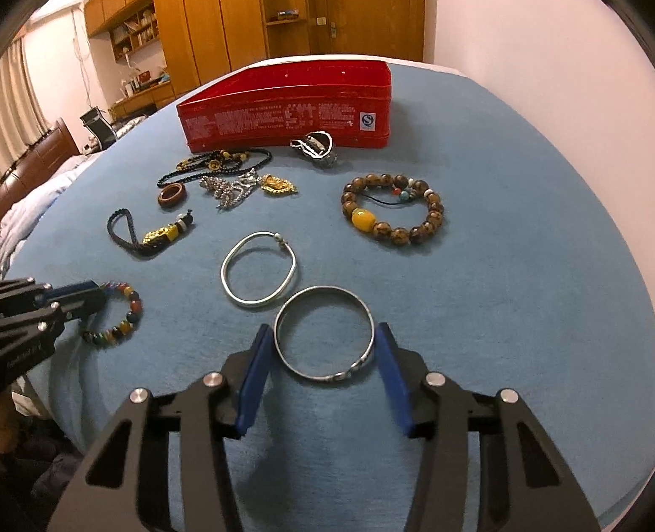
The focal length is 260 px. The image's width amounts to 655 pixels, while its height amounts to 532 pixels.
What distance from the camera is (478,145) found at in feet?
0.848

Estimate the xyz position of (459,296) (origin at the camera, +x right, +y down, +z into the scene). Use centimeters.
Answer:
(7.4, 1.7, 13.3)

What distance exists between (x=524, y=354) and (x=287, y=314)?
13.4 centimetres

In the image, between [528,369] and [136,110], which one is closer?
[528,369]

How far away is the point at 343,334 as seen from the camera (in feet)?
0.406

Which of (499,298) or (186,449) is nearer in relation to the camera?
(186,449)

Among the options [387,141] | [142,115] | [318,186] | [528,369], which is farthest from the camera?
[142,115]

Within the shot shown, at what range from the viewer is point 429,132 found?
0.897ft

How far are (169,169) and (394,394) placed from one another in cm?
31.3

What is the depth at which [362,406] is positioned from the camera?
102 millimetres

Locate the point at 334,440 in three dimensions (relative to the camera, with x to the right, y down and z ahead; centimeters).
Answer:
(0.3, 7.5, 9.3)

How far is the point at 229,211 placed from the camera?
187 mm

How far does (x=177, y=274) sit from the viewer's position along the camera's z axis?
152 millimetres

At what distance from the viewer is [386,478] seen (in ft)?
0.264

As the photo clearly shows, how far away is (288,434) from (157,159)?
0.360 meters

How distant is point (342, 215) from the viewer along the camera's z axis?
177 mm

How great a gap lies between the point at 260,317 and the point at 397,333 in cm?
7.0

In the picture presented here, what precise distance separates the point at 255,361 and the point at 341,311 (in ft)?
0.185

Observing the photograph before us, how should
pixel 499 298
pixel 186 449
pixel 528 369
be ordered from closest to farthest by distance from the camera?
pixel 186 449, pixel 528 369, pixel 499 298

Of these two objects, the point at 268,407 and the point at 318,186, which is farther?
the point at 318,186

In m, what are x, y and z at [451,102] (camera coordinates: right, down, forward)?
(0.241, -0.316, 0.387)

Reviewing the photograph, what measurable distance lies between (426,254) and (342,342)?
7.7 centimetres

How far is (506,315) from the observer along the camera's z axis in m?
0.123
